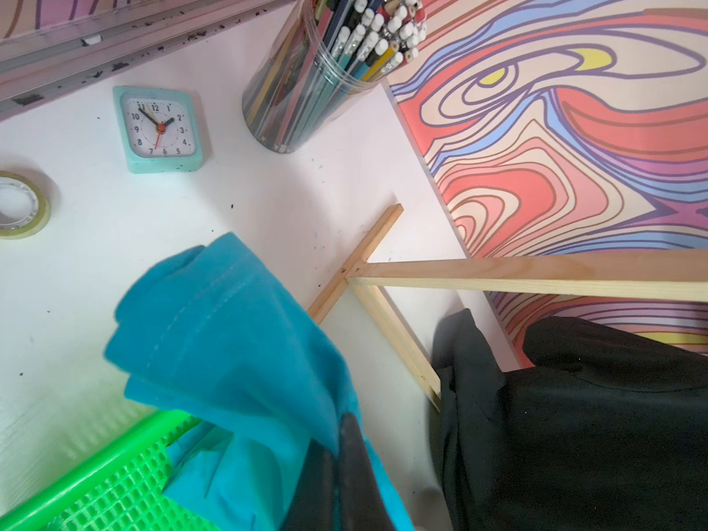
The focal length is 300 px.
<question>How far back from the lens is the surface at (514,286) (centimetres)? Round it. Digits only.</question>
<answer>22</answer>
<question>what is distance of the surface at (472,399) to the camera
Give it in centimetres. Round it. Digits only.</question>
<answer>45</answer>
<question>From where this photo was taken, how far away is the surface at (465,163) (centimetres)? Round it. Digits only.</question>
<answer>51</answer>
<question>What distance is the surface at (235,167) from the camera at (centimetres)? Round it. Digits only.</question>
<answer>31</answer>
